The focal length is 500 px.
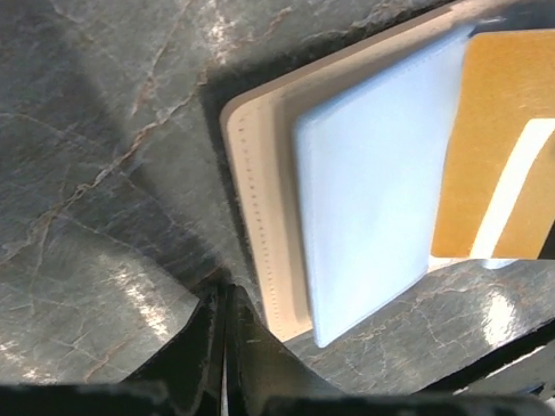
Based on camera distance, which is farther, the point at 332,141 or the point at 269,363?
the point at 332,141

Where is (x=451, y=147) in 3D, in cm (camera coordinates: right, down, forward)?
(4.6, -1.6, 13.8)

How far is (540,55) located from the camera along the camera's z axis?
122 millimetres

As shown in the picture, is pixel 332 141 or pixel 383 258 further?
pixel 383 258

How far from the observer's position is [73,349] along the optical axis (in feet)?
0.448

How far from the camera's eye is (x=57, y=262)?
0.377 ft

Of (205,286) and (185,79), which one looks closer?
(185,79)

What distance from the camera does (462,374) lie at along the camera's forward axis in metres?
0.303

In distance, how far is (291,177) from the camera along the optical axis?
0.125 metres

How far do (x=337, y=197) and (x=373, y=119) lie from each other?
22mm

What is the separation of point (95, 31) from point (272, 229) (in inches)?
2.66

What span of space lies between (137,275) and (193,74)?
0.057 metres

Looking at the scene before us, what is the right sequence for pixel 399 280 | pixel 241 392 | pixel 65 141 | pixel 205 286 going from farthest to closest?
1. pixel 399 280
2. pixel 205 286
3. pixel 65 141
4. pixel 241 392

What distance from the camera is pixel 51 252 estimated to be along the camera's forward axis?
0.369 feet

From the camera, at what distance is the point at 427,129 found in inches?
5.10

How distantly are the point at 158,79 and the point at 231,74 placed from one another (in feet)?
0.051

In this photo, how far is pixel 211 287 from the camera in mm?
139

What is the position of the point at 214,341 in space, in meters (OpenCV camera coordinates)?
(-0.013, 0.027, 0.097)

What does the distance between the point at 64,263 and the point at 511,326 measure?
0.241m

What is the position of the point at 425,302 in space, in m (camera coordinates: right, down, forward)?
(0.062, 0.040, 0.212)

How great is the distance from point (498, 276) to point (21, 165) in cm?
20.1

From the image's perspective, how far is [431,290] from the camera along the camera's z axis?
0.206m

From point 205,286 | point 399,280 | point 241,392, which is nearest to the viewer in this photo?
point 241,392
